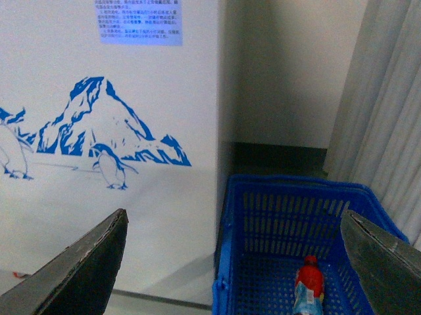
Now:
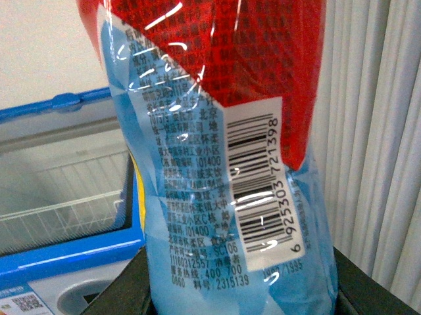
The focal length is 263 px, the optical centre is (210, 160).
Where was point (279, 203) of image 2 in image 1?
moved
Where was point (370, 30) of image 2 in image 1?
out of view
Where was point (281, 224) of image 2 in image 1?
moved
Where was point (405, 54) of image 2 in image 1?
out of view
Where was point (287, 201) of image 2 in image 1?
moved
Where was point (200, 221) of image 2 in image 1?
moved
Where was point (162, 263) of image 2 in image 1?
moved
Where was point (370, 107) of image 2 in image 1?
out of view
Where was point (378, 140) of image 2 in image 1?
out of view
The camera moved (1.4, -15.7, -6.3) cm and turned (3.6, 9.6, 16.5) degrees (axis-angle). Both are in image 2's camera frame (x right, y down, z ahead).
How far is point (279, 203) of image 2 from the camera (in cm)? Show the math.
In image 1: it moved, so can't triangulate
Depth ~ 6.3 cm
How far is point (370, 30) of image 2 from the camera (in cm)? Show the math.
In image 1: out of view, so can't triangulate
Depth ~ 38.3 cm
